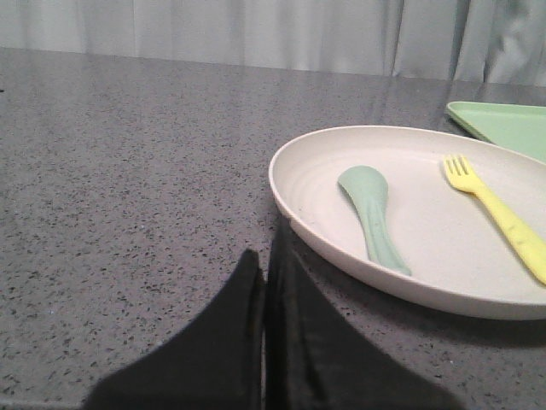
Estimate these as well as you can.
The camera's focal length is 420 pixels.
How far is it from point <475, 156> over to the sage-green spoon seen at <371, 213>? Report lengths in mm. Just the number. -> 150
Which sits closer to the camera, point <475, 156> or the sage-green spoon seen at <371, 213>, in this frame? -> sage-green spoon seen at <371, 213>
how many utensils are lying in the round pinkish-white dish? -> there are two utensils in the dish.
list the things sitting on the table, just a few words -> pinkish-white dish, green spoon, yellow fork, flat green item
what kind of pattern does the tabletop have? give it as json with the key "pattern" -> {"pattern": "speckled"}
Is point <217, 153> farther from the camera than point <259, 49>, or is it the other way around? -> point <259, 49>
